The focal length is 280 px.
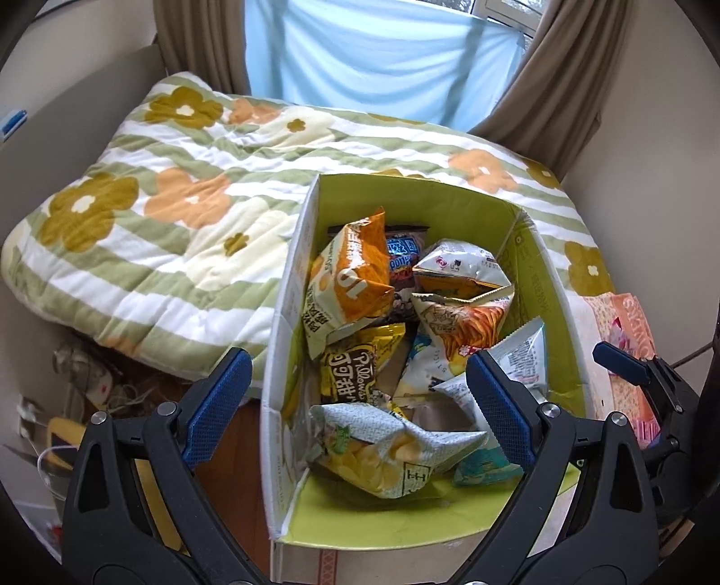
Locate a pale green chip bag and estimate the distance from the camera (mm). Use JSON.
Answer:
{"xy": [387, 455], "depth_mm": 146}

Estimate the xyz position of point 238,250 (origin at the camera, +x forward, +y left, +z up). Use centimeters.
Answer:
(56.6, 26.3, 5.7)

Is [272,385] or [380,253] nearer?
[272,385]

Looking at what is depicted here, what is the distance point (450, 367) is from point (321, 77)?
1383 millimetres

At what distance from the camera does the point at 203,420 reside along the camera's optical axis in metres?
0.068

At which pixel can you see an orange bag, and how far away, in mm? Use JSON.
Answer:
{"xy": [356, 270], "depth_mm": 198}

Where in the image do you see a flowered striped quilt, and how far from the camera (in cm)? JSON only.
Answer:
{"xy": [149, 216], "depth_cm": 51.7}

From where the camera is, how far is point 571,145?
3.190ft

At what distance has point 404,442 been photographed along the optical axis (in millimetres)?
147

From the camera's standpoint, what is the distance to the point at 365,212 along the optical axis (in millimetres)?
292

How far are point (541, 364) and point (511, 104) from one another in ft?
4.098

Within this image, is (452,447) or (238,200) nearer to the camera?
(452,447)

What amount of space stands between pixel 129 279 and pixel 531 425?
2.176 ft

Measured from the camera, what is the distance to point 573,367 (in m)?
0.184

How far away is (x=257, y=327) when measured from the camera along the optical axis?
0.452 meters

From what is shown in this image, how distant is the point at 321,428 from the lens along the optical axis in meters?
0.156

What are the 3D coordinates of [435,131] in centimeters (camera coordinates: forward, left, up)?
(97.5, -30.5, 58.2)

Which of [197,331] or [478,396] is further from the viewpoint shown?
[197,331]

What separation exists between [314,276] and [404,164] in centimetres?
72.9

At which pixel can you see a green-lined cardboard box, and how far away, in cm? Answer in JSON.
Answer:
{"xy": [419, 194], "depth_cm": 28.9}

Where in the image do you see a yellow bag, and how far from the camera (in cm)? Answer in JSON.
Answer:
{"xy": [356, 369], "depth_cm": 22.0}

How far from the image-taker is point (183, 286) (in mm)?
476
